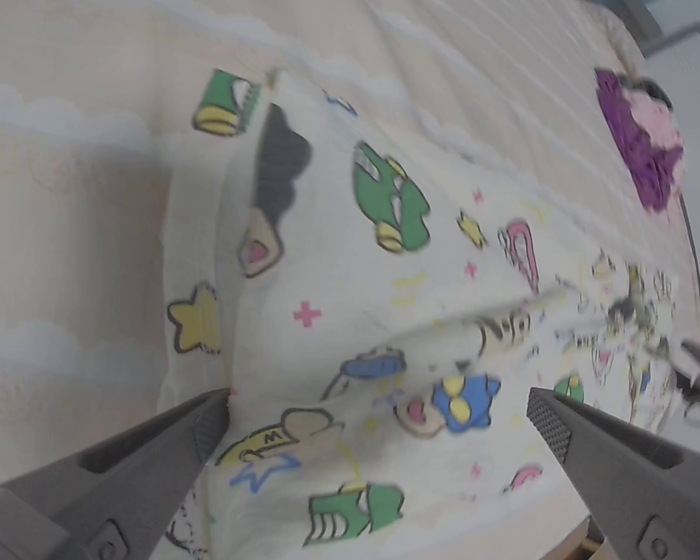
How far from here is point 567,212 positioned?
24.3cm

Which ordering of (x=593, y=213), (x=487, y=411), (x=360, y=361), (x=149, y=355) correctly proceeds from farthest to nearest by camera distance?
1. (x=593, y=213)
2. (x=487, y=411)
3. (x=360, y=361)
4. (x=149, y=355)

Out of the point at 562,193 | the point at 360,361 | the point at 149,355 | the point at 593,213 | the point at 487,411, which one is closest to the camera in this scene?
the point at 149,355

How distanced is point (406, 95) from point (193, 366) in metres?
0.174

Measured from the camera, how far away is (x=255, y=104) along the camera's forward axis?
113 mm

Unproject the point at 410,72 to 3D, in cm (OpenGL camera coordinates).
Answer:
(3.7, 13.1, -17.0)

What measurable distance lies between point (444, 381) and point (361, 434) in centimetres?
4.4

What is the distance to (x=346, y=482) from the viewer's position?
0.107 m

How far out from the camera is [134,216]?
0.096 m

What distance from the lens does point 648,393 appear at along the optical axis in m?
0.240

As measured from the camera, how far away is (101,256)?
9.0 centimetres

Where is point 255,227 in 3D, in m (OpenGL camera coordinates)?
(-0.034, 0.018, -0.107)

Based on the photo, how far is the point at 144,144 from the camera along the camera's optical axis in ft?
0.325

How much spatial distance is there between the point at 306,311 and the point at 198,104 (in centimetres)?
9.4

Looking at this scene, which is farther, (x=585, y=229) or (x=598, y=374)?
(x=585, y=229)

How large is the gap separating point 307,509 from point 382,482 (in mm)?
32

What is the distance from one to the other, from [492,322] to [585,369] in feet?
0.418

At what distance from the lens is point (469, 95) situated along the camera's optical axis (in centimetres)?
19.7

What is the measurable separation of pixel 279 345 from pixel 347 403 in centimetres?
3.4

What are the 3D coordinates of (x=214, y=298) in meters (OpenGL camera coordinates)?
(-0.044, -0.006, -0.099)

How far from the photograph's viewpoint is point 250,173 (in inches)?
4.29

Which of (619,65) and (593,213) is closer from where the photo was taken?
(593,213)

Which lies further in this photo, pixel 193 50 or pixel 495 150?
pixel 495 150
